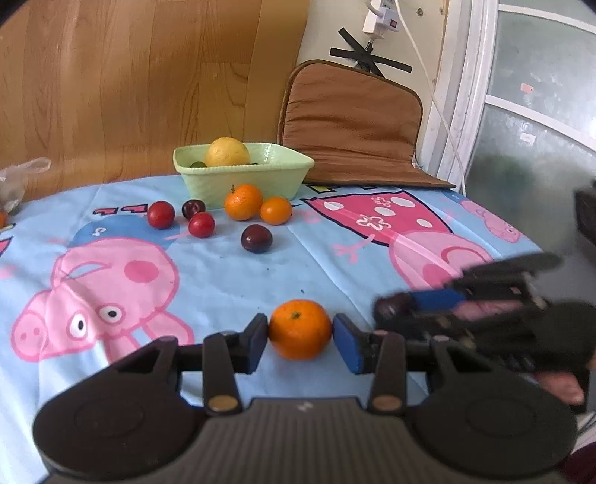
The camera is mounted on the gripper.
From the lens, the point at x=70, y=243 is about 21.4 cm away.
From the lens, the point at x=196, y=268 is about 21.8 cm away.
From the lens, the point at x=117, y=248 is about 22.2 cm away.
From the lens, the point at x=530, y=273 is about 14.8 cm away.
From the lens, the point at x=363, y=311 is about 20.2 cm away.
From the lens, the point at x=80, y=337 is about 13.5 cm away.
